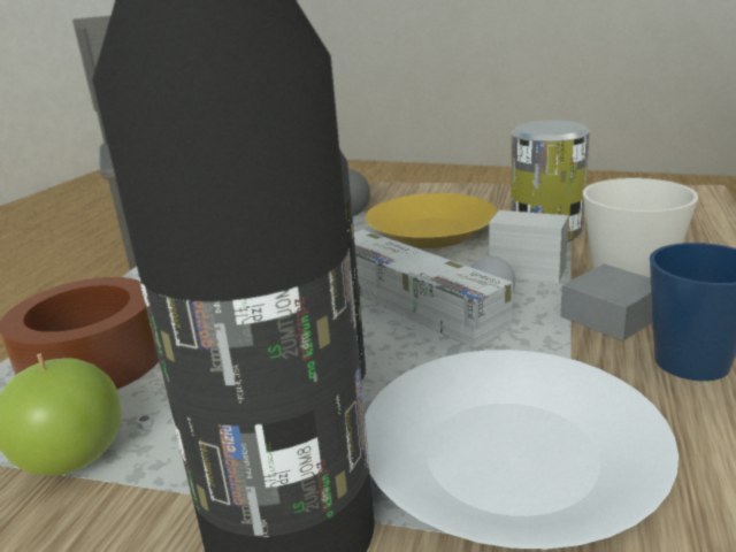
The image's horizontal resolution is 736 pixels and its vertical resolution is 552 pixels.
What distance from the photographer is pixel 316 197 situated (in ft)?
0.803

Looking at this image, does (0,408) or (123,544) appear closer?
(123,544)

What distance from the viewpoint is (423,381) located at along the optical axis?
0.430 metres

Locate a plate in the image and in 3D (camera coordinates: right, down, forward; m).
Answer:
[431,219], at (0.072, -0.064, 0.747)

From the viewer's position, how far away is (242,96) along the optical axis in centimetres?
21.5

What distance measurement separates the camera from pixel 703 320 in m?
0.413

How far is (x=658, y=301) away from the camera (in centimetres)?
43.3

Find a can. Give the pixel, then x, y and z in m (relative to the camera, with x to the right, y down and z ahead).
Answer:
[550,170], at (0.173, -0.100, 0.631)

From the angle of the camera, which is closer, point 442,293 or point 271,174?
point 271,174

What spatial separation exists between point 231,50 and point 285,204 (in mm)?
54

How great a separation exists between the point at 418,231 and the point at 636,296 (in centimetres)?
27.4

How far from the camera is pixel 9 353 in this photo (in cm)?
47.0

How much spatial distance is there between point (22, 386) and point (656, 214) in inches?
17.85

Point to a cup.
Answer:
(694, 309)

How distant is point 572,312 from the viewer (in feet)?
1.698

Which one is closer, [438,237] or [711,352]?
[711,352]

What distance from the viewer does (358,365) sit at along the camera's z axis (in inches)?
11.76

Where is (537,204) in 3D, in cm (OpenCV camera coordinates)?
(16.6, -7.0, 64.8)

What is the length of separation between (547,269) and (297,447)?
0.368m

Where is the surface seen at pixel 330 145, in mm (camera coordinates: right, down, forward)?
(-14, -49, 249)
